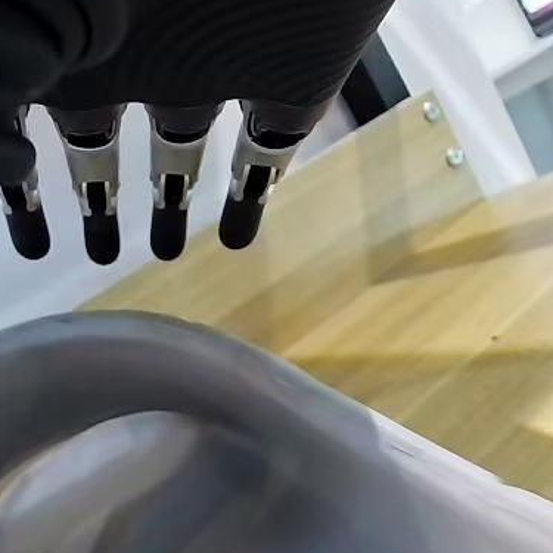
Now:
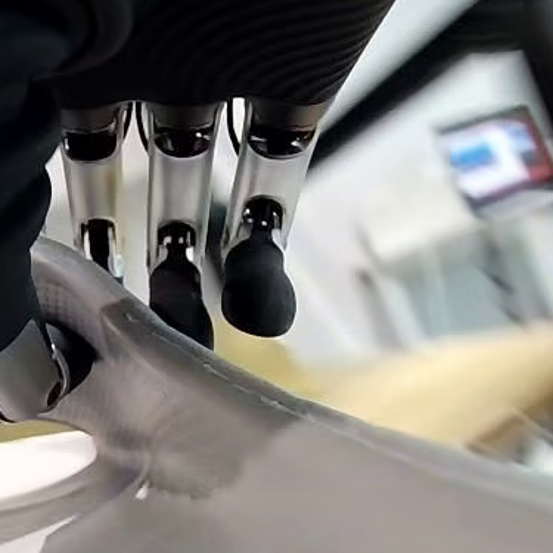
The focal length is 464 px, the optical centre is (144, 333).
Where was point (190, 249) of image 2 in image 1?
moved
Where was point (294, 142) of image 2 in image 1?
on the gripper
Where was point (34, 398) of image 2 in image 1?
on the gripper
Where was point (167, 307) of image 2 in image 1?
moved
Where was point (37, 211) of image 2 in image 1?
on the gripper
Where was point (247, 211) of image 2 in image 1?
moved
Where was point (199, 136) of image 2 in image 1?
on the gripper
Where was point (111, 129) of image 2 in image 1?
on the gripper
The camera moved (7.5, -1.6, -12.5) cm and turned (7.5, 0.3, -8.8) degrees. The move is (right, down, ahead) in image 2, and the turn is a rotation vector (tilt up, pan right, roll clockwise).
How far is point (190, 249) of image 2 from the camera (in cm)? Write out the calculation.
In image 1: it moved, so can't triangulate
Estimated depth ≈ 14.2 cm
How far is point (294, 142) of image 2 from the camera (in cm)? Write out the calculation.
In image 1: it moves with the camera, so can't triangulate
Estimated depth ≈ 11.9 cm
